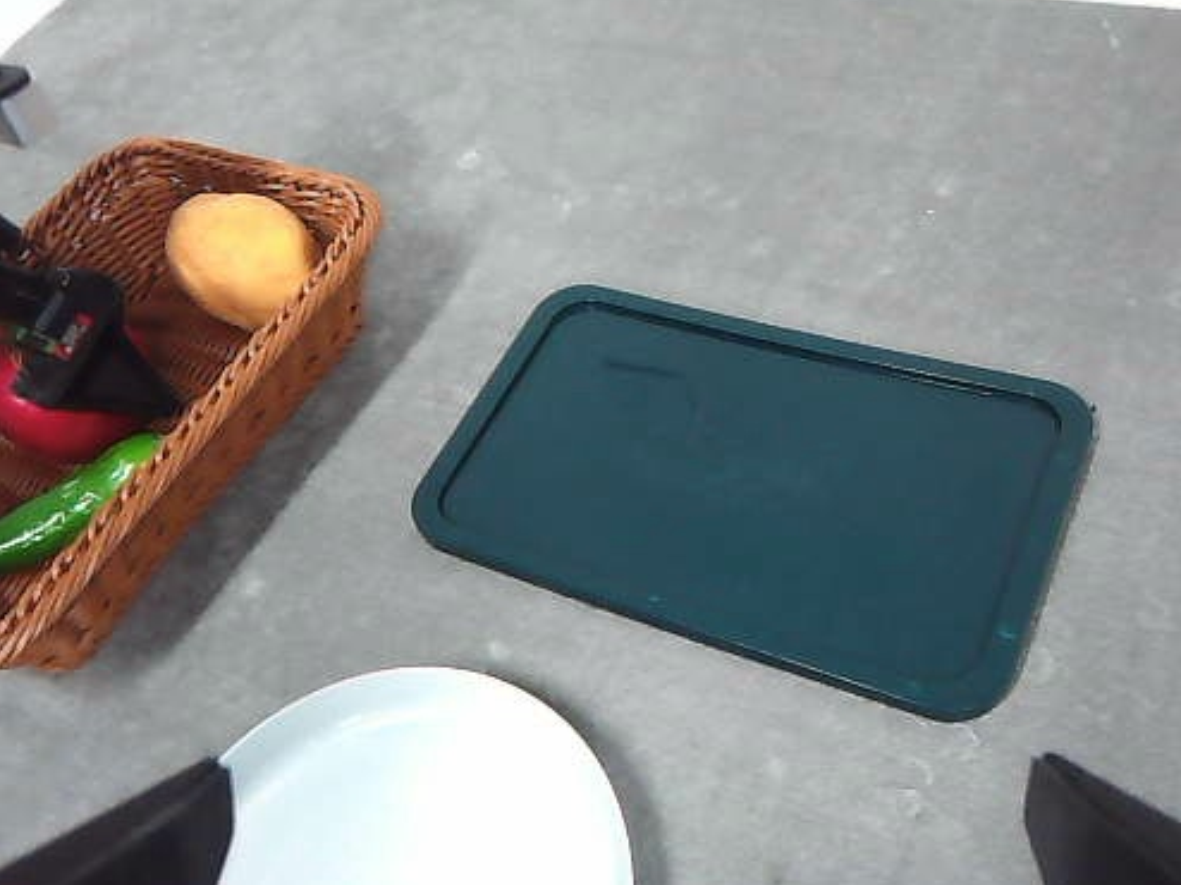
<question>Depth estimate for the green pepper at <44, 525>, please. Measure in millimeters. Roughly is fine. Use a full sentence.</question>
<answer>Along the camera's viewing axis, the green pepper at <44, 525> is 476 millimeters out.</answer>
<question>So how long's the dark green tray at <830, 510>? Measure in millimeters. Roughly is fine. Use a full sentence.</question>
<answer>At full length, the dark green tray at <830, 510> measures close to 265 millimeters.</answer>
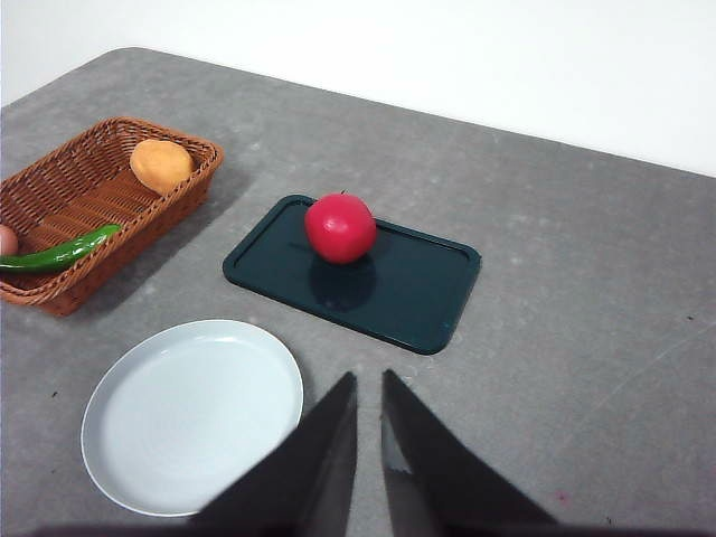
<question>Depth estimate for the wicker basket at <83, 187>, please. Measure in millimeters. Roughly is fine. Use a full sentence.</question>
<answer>Along the camera's viewing axis, the wicker basket at <83, 187> is 648 millimeters out.</answer>
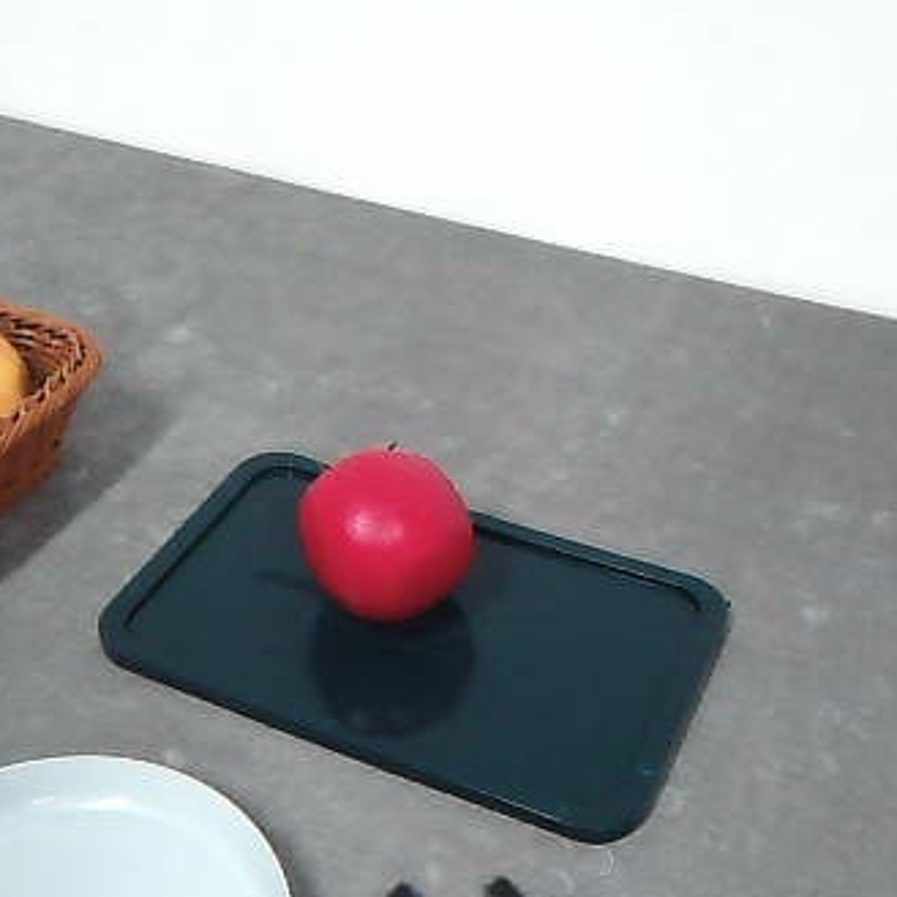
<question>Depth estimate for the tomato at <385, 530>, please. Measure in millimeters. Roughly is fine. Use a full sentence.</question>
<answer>Along the camera's viewing axis, the tomato at <385, 530> is 528 millimeters out.</answer>
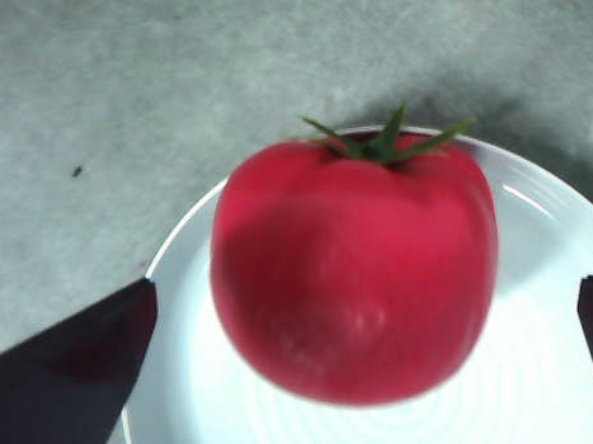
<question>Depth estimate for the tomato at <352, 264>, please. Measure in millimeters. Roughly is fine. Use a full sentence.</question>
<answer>Along the camera's viewing axis, the tomato at <352, 264> is 121 millimeters out.</answer>
